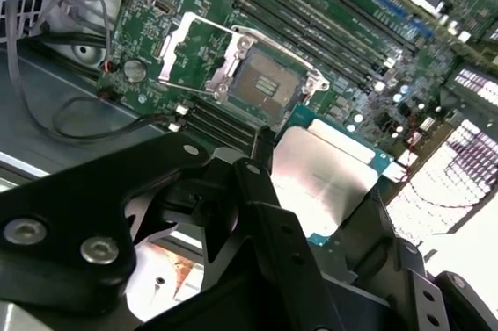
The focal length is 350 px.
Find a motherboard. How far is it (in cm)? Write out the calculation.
Location: (227, 61)
Edges: (106, 71), (450, 71)
Apparent size = 450 - 106 = 344 px
True size ≈ 31.5 cm
Distance = focal length × true size / apparent size = 350 × 31.5 / 344 = 32.0 cm
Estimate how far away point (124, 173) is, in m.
0.09
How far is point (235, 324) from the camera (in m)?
0.07
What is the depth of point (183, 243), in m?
0.24
